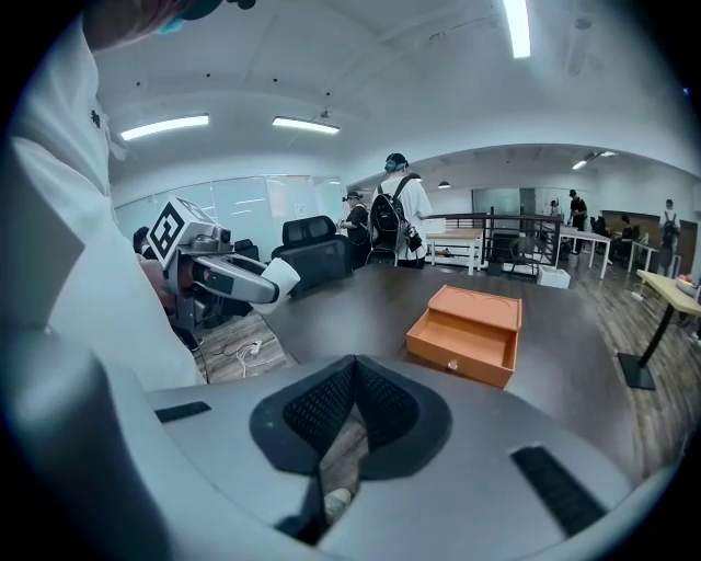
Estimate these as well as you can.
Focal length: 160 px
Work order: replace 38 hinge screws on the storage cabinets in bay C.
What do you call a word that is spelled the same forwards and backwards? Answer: A palindrome
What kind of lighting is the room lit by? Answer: Bright white ceiling strip lights
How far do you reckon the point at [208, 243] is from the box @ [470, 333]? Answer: About 59.5 cm.
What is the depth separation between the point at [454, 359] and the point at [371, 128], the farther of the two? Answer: Roughly 278.6 cm.
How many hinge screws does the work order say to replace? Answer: The work order says to replace 38 hinge screws.
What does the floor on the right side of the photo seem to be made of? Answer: It seems to be made of wood or wood-look planks.
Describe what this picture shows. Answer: A fisheye view past a grey gripper shows an open orange box on a dark table, with another gripper held at the left and people and desks in the large room behind.
